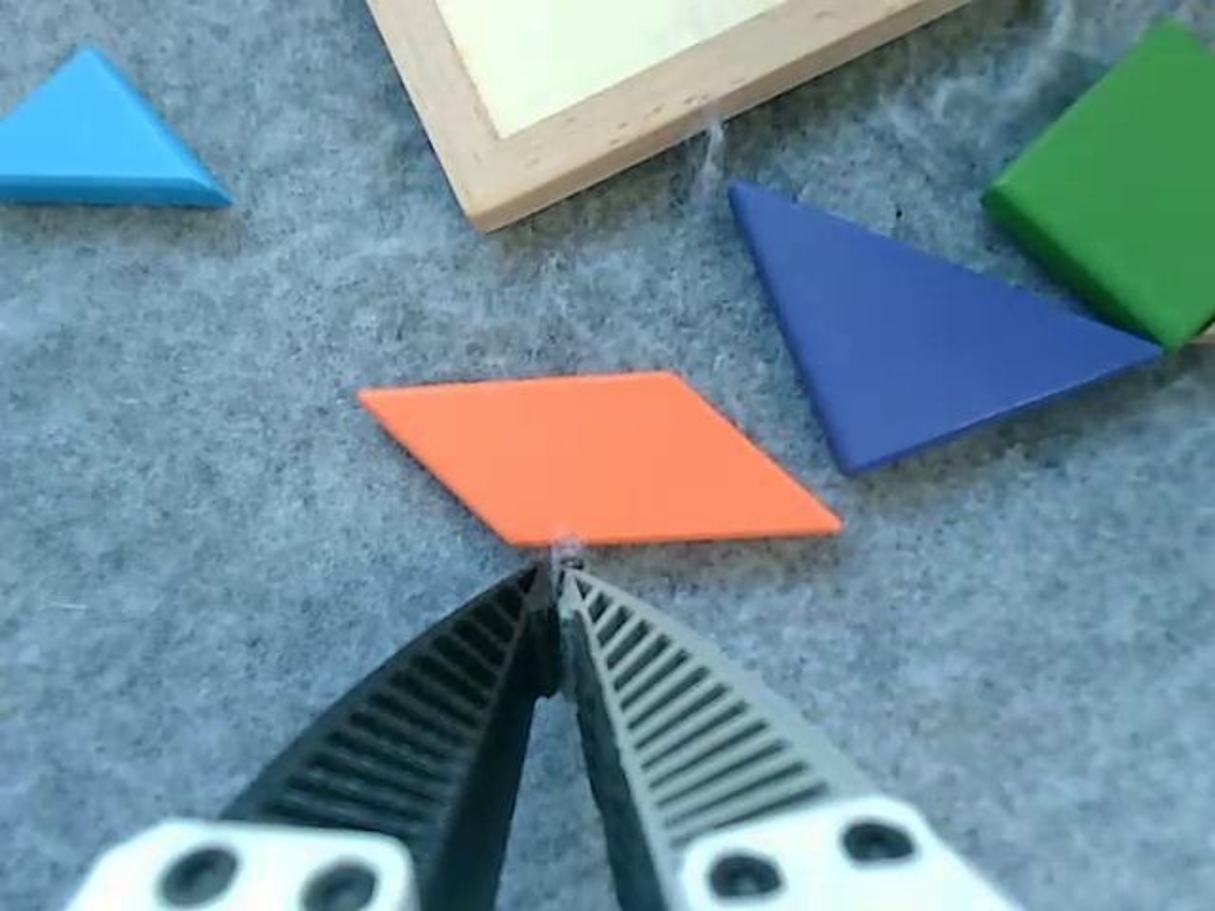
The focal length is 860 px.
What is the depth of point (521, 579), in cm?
12.4
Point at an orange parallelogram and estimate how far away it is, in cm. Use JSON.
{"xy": [598, 456], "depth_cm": 12.6}
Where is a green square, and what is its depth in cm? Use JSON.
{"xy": [1122, 179], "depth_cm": 12.1}
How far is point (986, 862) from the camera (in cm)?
12.5
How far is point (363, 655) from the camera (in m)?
0.14
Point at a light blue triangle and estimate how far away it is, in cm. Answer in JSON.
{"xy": [95, 143], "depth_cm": 13.7}
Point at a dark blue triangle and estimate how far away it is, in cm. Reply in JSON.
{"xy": [902, 334], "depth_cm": 12.3}
